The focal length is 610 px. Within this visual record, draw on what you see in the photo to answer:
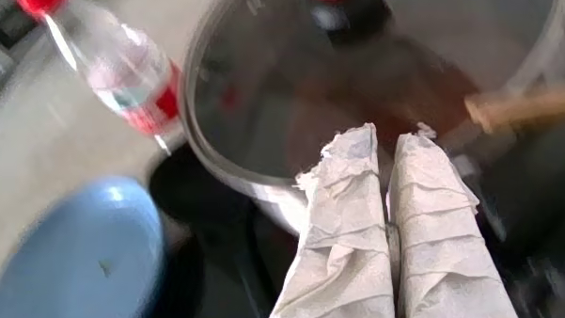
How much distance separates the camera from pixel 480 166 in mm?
298

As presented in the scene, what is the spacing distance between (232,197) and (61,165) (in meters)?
0.29

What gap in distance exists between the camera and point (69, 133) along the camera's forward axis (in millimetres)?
732

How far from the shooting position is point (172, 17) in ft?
2.29

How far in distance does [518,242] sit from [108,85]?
0.34 metres

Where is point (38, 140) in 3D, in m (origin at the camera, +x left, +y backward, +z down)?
(0.292, -0.754, -0.022)

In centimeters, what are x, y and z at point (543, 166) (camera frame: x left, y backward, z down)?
(-12.6, -28.9, 0.4)

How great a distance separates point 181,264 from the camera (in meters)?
0.51

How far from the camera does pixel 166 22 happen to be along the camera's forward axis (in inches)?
27.49

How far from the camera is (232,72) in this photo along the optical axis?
0.44 meters

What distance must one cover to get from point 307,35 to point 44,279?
33.8 cm

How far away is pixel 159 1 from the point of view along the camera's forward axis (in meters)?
0.73

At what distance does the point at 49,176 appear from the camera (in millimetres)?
702

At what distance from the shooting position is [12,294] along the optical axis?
0.57 m

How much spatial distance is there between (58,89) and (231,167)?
1.691 feet

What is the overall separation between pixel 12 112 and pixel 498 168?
69.8 centimetres

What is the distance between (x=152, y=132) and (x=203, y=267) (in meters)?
0.12

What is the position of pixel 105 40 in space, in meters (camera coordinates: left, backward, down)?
(0.134, -0.480, -0.090)
